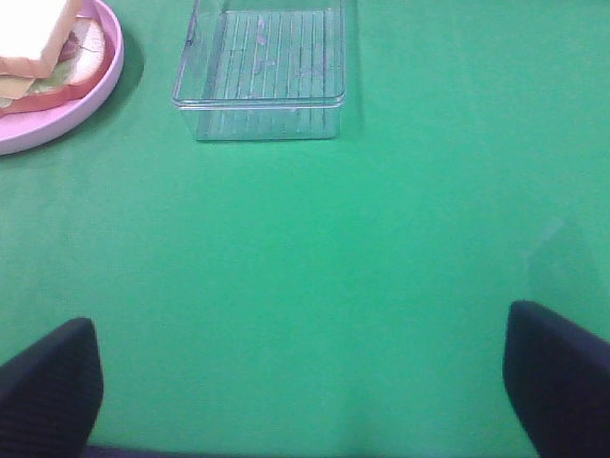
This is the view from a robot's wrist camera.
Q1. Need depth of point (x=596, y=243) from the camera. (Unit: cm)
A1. 37.1 centimeters

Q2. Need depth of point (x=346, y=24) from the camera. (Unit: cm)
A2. 51.1 centimeters

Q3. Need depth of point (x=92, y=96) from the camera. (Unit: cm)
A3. 43.4 centimeters

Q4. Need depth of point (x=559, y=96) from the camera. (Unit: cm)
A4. 44.6 centimeters

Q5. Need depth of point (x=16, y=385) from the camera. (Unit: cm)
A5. 8.8 centimeters

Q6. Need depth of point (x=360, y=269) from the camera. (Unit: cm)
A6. 36.9 centimeters

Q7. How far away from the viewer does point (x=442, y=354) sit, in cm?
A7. 33.5 centimeters

